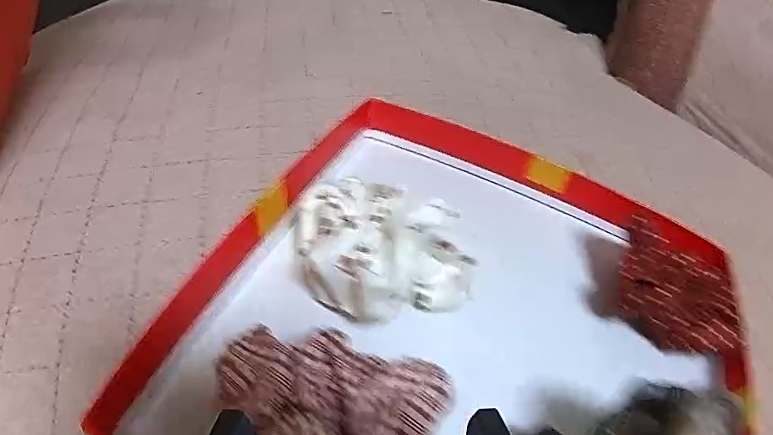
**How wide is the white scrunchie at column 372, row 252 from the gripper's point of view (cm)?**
About 6.5 centimetres

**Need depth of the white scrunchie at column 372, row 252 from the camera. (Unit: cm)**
About 20.6 centimetres

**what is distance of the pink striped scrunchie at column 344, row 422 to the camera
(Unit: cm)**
About 16.7 centimetres

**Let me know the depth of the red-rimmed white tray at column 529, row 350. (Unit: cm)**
About 23.4 centimetres

